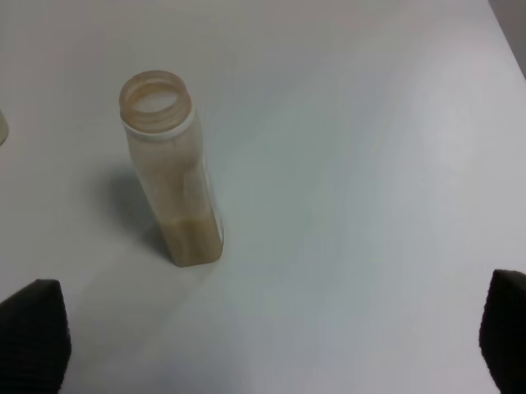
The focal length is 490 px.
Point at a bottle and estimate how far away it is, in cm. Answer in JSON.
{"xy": [173, 172], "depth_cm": 28.5}
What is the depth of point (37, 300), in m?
0.102
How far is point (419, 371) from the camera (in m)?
0.328
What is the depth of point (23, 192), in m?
0.420
